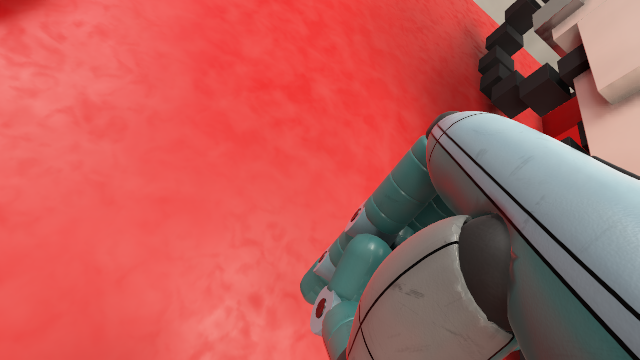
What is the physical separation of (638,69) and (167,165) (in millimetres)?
679

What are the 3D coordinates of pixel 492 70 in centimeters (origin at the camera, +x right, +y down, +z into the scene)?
(45.3, -28.7, 98.6)

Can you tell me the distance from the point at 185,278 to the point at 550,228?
0.37m

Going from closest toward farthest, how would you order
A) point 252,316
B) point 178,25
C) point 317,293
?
point 317,293, point 252,316, point 178,25

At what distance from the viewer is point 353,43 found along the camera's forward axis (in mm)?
760

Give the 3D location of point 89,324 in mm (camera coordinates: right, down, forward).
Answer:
(-196, 123, 319)

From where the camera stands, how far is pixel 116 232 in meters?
0.36

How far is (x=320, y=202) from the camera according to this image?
20.34 inches

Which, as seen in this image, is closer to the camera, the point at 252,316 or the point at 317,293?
the point at 317,293

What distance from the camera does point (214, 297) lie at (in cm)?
38.3

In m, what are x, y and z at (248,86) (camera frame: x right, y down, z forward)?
(-0.105, -0.137, 0.549)

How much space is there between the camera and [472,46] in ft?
3.62

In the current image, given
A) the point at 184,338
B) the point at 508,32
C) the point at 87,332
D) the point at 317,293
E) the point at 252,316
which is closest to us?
the point at 317,293

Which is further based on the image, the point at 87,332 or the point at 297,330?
the point at 297,330

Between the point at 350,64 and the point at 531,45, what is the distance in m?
3.26

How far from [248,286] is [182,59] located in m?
0.32

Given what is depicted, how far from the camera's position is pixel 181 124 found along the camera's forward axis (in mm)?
459

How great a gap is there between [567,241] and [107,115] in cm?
45.4

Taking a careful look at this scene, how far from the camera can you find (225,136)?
485 mm

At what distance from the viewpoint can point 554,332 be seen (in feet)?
0.20

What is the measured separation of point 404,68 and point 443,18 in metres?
0.39

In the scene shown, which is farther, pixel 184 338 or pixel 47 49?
pixel 47 49

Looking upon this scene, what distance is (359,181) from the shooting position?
577 mm
